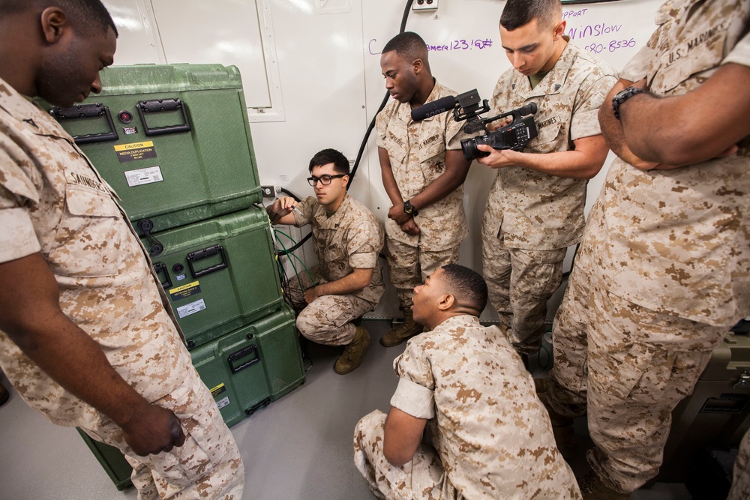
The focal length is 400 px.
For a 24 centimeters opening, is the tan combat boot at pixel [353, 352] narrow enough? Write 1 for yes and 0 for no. 1
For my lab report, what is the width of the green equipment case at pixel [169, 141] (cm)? Just about 76.0 centimeters.
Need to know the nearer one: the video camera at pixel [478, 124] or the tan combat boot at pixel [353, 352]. That would be the video camera.
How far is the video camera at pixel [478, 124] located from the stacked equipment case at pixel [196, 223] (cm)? Looks like 113.1 centimeters.
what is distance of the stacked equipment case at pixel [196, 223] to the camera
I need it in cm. About 147.4 centimeters.
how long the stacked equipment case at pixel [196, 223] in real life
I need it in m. Probably 1.307 meters.
